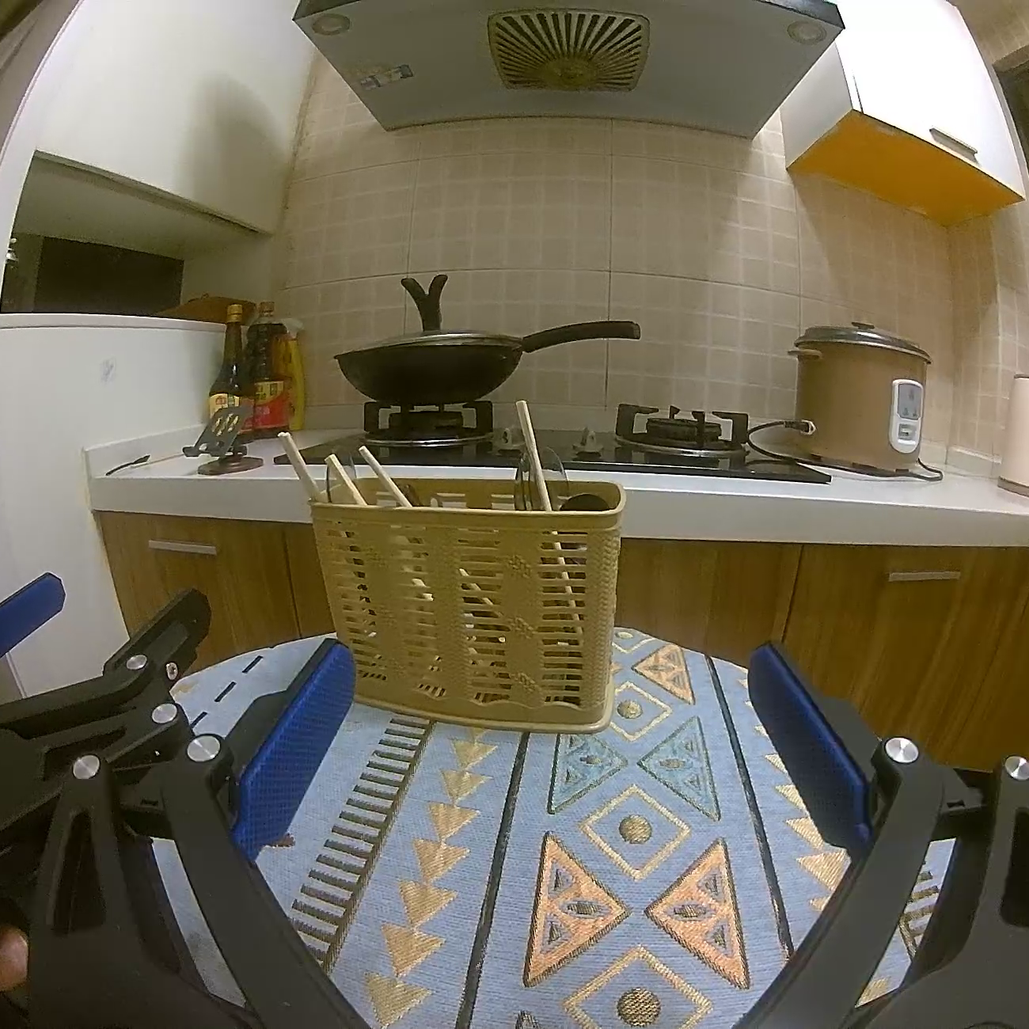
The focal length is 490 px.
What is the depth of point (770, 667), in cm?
10.1
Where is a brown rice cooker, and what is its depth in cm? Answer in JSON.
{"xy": [863, 380], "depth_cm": 66.7}
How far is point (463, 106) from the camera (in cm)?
79.3
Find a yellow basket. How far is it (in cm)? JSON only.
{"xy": [471, 609], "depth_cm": 26.6}
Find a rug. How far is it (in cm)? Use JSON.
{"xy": [638, 873], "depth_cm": 18.1}
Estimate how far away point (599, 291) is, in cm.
96.6
